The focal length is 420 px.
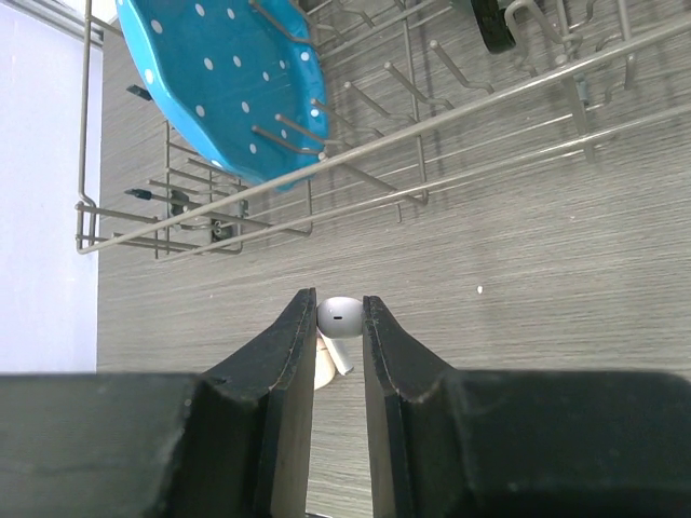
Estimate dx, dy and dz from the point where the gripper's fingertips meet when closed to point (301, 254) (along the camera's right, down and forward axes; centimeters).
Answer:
(-4.2, -2.2, 27.1)

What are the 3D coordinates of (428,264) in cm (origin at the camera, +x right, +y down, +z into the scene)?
(6.6, 0.5, 34.5)

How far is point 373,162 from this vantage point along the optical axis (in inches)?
15.06

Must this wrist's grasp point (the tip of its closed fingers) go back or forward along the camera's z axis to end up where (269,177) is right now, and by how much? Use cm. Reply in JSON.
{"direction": "forward", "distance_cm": 13.2}

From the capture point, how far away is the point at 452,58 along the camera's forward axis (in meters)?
0.348

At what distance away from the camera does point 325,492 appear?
14.93 inches

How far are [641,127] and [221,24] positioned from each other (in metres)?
0.284

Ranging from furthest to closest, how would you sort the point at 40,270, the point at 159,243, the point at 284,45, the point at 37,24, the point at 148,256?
the point at 37,24 → the point at 40,270 → the point at 148,256 → the point at 159,243 → the point at 284,45

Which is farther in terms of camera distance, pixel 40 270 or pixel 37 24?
pixel 37 24

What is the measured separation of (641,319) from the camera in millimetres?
261

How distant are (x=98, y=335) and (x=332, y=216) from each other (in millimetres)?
450

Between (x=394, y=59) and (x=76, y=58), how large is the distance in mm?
646

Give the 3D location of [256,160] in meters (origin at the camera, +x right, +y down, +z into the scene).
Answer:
(-0.061, -0.066, 0.282)

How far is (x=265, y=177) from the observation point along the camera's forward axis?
27.7 centimetres

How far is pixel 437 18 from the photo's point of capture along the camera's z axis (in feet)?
1.174

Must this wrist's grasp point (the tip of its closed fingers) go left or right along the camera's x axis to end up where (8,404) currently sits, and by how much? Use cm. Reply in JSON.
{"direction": "left", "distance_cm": 2.3}

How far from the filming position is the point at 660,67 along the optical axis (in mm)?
268

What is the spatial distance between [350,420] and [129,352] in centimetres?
36.6

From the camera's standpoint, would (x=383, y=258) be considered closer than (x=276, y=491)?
No

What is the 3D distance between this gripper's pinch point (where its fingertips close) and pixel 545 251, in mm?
206

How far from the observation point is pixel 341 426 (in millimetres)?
376

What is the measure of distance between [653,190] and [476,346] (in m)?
0.155

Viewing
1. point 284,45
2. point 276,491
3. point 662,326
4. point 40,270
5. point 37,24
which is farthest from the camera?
point 37,24

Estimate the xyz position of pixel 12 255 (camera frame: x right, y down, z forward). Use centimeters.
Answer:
(-49.4, -0.5, 61.6)

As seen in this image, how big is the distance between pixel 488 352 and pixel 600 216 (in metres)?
0.121

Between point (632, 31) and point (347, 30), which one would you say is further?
point (347, 30)

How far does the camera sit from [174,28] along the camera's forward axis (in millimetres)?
236
